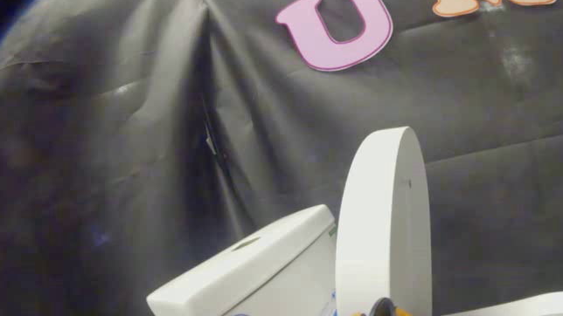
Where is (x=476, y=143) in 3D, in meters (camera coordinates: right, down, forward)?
(0.454, -0.058, 0.573)

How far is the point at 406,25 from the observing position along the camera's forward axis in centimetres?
63.5

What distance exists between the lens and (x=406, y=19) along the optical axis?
62.8cm

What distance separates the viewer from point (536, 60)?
1.500 ft

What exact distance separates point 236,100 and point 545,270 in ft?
3.453

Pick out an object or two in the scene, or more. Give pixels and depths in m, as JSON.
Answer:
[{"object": "tank", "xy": [253, 280], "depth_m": 0.289}]

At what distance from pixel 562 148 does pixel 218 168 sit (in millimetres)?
895

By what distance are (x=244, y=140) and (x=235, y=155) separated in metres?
0.053

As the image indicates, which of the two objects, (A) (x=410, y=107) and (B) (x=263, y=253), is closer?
(B) (x=263, y=253)

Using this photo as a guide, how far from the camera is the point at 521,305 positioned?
11.93 inches

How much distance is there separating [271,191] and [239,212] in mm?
112

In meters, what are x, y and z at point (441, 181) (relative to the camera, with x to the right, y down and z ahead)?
(0.396, 0.057, 0.631)

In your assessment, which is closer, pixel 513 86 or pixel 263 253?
pixel 263 253

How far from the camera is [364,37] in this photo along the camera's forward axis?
703 millimetres

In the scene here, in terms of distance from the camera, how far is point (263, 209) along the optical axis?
2.534ft

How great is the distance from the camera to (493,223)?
1.815 feet

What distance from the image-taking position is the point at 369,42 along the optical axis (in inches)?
27.50
